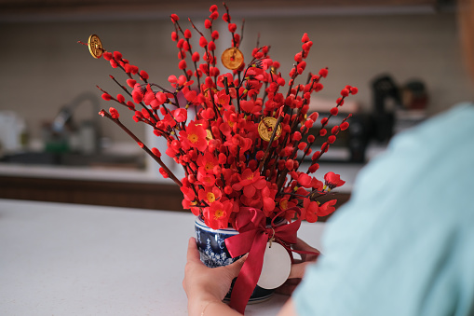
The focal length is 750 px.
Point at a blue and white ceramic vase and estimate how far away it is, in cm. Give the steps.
Position in the image: (221, 254)
Edges: (195, 221), (261, 301)
Apparent size = sqrt((261 - 195)^2 + (301 - 221)^2) = 104 px
Real size: about 13.7 cm
Distance from the camera = focal length * real size / apparent size = 750 * 13.7 / 104 = 98.8 cm
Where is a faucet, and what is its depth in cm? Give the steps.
Position in the image: (86, 128)
Edges: (73, 99), (92, 153)
Apparent size = sqrt((92 - 73)^2 + (153 - 99)^2) = 57 px
Real size: about 21.6 cm
Distance from the camera = focal length * real size / apparent size = 750 * 21.6 / 57 = 284.2 cm
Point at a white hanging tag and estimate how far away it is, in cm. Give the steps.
Position in the image: (275, 267)
Edges: (269, 289), (279, 244)
Apparent size = sqrt((279 - 269)^2 + (289 - 244)^2) = 46 px
Real size: about 6.0 cm
Distance from the camera = focal length * real size / apparent size = 750 * 6.0 / 46 = 97.8 cm
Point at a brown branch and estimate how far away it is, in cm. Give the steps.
Position in the image: (142, 145)
Edges: (102, 109), (182, 184)
Apparent size = sqrt((182 - 102)^2 + (184 - 109)^2) = 110 px
Real size: about 13.9 cm
Distance from the camera = focal length * real size / apparent size = 750 * 13.9 / 110 = 94.8 cm
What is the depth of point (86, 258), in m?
1.165
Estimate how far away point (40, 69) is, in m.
3.014
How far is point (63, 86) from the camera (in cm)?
298.5
